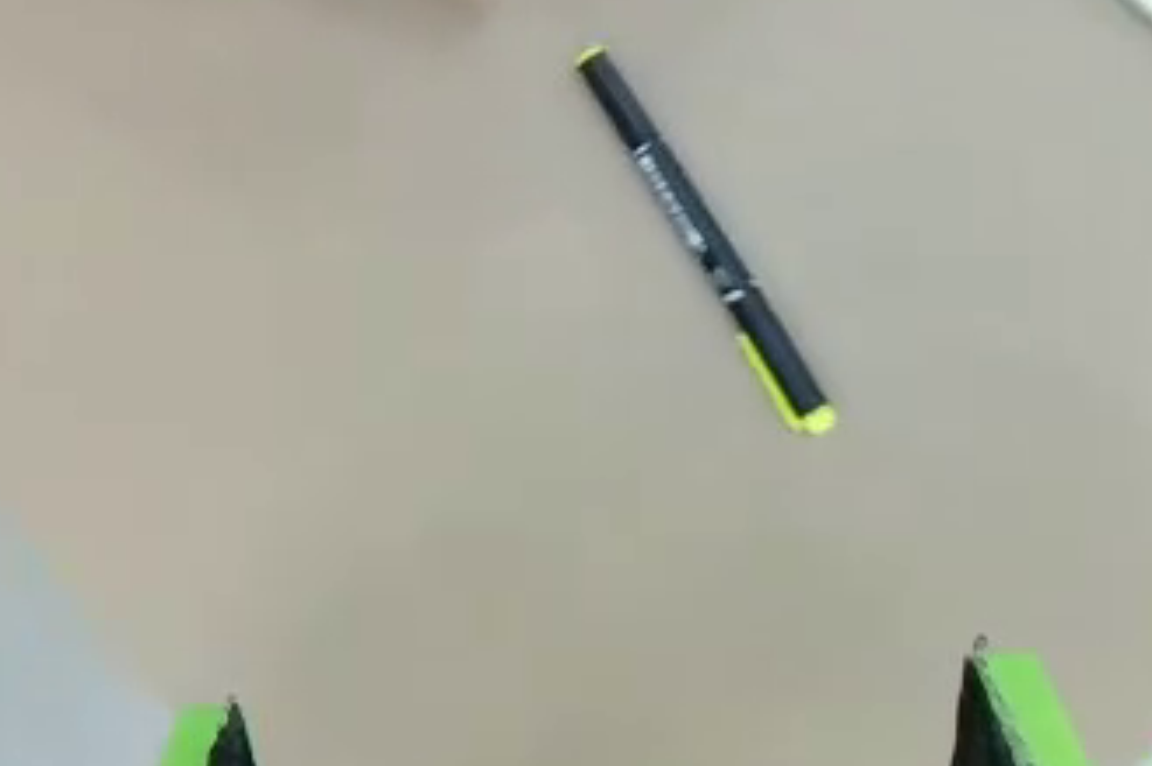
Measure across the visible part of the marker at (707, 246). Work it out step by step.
True size ≈ 13.5 cm
Edges: (589, 49), (819, 432)
Size in pixels = √((819 - 589)² + (432 - 49)²) = 447 px
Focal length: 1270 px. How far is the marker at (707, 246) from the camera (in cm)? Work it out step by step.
Depth = focal length × true size / size in pixels = 1270 × 13.5 / 447 = 38.4 cm
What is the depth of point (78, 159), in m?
0.397
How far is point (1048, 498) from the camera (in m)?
0.373
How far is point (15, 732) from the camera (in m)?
1.314
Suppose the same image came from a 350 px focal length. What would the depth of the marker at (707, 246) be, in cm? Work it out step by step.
Depth = focal length × true size / size in pixels = 350 × 13.5 / 447 = 10.6 cm
